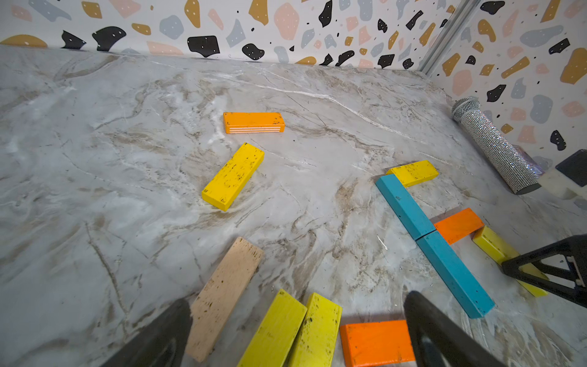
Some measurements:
<question>Which of the plain beige wooden plank at (212, 307) and the orange wooden plank at (455, 227) sits nearer to my fingertips?
A) the orange wooden plank
B) the plain beige wooden plank</question>
<answer>B</answer>
<question>Teleop check — nudging the hand 40 mm forward, would it still be short of the yellow wooden plank at (267, 349)?
A) No
B) Yes</question>
<answer>A</answer>
<question>From the wrist cam's point of view, where is the yellow wooden plank at (267, 349) relative to the gripper's aim, horizontally and vertically?
A) left by 17 mm / down by 84 mm
B) left by 17 mm / up by 84 mm</question>
<answer>A</answer>
